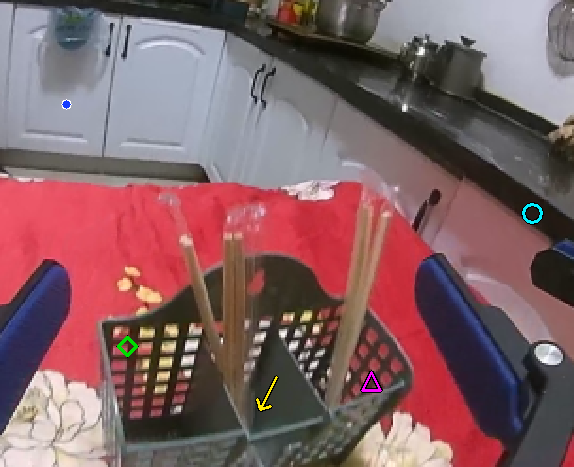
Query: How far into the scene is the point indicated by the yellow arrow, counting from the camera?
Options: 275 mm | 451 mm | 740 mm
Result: 275 mm
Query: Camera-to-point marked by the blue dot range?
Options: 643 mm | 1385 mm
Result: 1385 mm
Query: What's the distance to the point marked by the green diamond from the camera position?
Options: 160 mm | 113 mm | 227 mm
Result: 227 mm
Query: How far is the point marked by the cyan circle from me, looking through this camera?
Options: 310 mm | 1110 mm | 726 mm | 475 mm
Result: 475 mm
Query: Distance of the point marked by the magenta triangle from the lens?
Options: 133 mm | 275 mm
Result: 275 mm
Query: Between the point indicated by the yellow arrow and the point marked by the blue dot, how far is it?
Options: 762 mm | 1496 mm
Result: 1496 mm
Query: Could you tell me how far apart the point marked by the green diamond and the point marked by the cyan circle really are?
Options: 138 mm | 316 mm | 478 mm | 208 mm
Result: 478 mm
